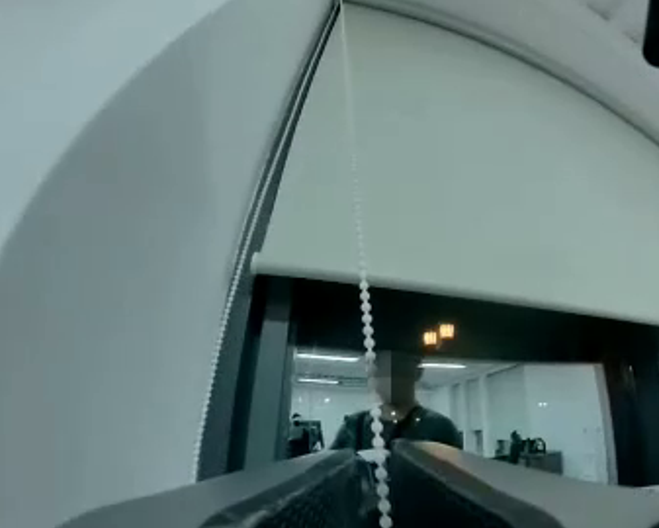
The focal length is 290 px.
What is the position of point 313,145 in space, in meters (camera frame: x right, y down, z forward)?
(-0.023, -0.163, 0.400)

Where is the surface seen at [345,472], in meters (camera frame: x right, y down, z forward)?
(0.004, 0.067, 0.080)

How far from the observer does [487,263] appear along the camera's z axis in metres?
0.33

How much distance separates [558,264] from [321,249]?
333 millimetres

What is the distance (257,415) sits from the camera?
0.864ft

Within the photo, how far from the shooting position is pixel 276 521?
5.3cm

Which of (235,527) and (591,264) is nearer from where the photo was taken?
(235,527)

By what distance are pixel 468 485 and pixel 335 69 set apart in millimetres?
641

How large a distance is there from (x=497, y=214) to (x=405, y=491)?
15.62 inches

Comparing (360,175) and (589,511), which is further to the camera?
(360,175)

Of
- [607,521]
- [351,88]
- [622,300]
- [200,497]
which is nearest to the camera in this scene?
[607,521]

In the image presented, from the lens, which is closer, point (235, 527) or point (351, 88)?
point (235, 527)

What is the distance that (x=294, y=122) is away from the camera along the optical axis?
0.43m

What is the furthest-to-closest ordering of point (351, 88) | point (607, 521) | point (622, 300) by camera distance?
1. point (351, 88)
2. point (622, 300)
3. point (607, 521)

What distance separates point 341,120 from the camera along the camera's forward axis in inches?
17.27

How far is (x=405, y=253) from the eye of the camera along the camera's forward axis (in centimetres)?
32.4

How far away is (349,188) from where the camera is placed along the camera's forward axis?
0.36 meters

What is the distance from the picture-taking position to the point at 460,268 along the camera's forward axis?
0.32 m

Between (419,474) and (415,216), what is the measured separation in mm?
318

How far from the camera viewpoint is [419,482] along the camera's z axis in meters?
0.07

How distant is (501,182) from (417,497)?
46.8 centimetres

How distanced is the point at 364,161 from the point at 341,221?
11.4 centimetres

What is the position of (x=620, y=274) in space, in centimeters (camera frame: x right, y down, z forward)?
(48.8, 0.1, 36.0)
